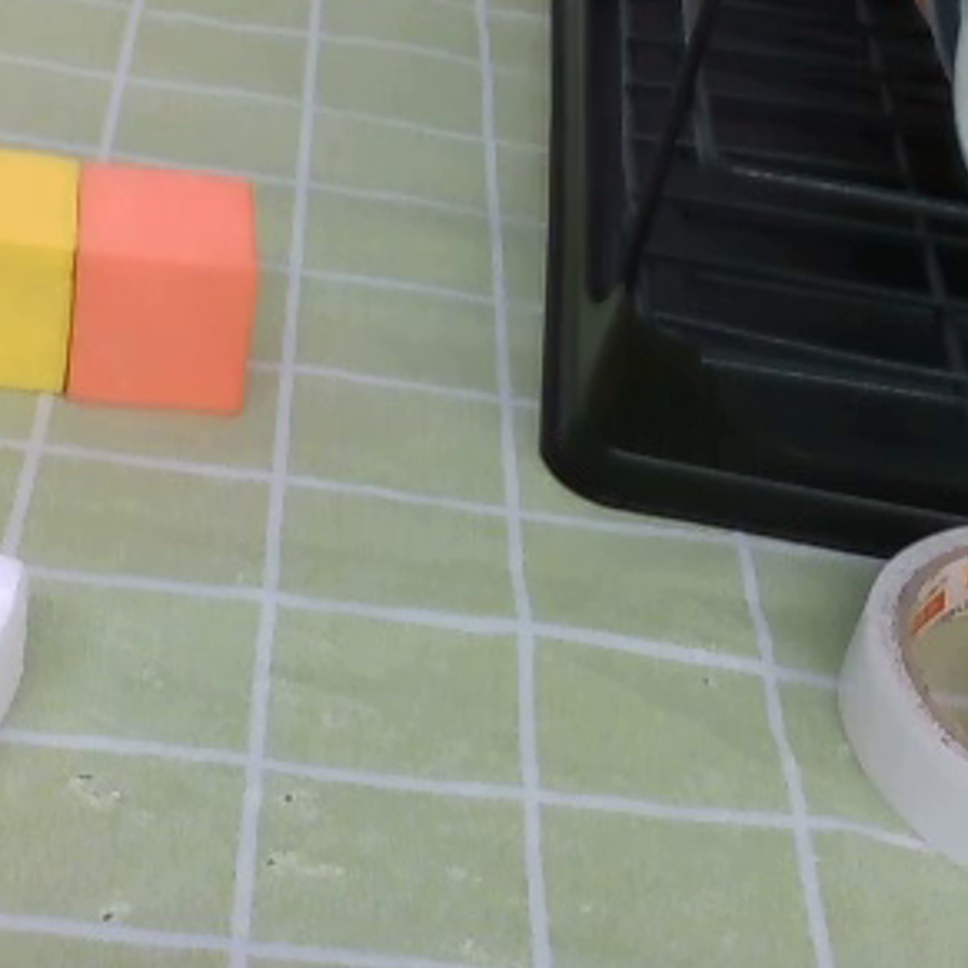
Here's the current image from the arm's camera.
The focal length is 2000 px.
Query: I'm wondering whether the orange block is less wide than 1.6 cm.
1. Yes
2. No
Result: 2
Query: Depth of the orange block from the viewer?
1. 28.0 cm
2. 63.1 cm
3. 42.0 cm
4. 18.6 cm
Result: 3
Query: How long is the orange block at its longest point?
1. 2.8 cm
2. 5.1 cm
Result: 2
